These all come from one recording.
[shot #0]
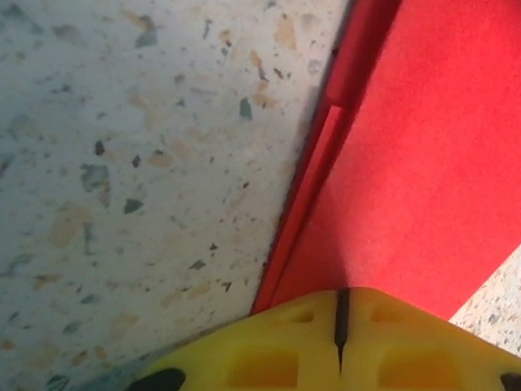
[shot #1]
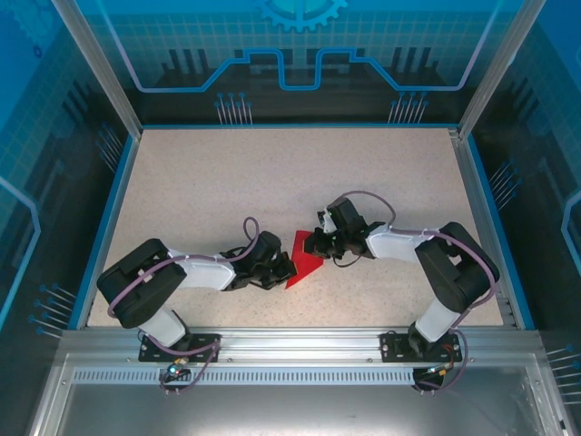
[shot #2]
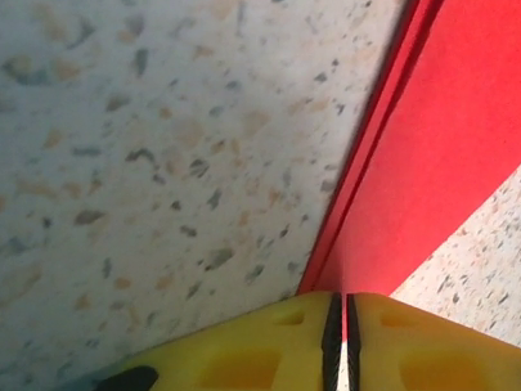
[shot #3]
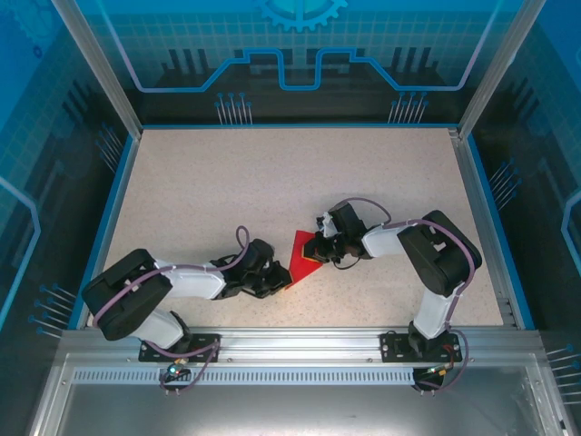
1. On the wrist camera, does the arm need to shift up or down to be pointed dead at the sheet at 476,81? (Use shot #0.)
up
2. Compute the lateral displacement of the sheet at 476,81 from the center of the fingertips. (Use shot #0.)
2.6 cm right
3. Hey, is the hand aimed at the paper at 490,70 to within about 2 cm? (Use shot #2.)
no
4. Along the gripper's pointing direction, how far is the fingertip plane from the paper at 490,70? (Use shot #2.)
about 3.0 cm
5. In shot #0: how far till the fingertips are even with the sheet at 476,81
about 2.6 cm
